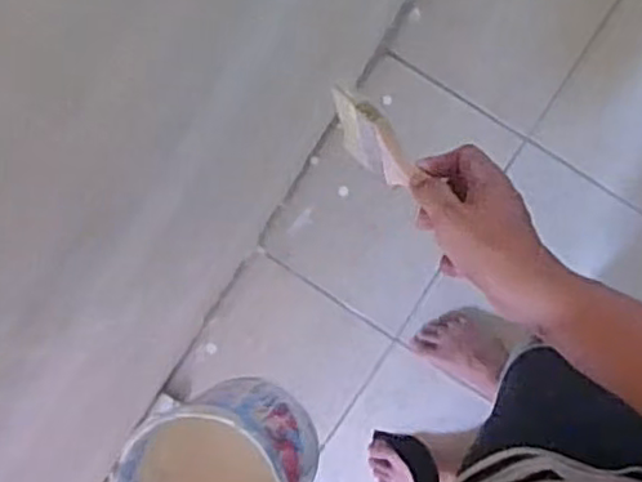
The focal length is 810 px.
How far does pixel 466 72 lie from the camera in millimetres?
1358

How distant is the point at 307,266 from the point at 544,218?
1.338 feet

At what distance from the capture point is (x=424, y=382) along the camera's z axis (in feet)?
4.785

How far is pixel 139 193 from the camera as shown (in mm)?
775

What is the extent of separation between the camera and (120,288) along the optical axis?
88.6 cm

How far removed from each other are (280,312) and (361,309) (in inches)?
5.66

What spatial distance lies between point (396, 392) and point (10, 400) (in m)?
0.782

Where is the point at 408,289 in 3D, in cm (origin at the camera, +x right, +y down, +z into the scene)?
(14.9, 8.6, 137.7)

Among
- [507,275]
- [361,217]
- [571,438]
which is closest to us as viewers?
[507,275]

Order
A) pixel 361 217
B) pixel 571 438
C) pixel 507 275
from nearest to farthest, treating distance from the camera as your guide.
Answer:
pixel 507 275 → pixel 571 438 → pixel 361 217

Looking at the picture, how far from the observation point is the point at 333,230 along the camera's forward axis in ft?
4.592

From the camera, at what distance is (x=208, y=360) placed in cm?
144.2

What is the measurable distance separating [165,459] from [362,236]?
1.802 ft

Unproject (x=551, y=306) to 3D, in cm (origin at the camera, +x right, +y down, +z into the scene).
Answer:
(14.3, 4.2, 49.9)

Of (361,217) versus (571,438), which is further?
(361,217)

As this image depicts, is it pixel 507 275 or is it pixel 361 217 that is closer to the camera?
pixel 507 275

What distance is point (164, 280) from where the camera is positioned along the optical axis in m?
0.988

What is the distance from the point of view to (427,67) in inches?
53.76

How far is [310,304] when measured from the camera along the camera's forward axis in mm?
1424

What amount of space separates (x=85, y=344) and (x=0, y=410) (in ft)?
0.449

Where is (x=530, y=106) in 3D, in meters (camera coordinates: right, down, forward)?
(0.340, -0.213, 1.338)

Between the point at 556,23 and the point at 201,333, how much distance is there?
784 millimetres
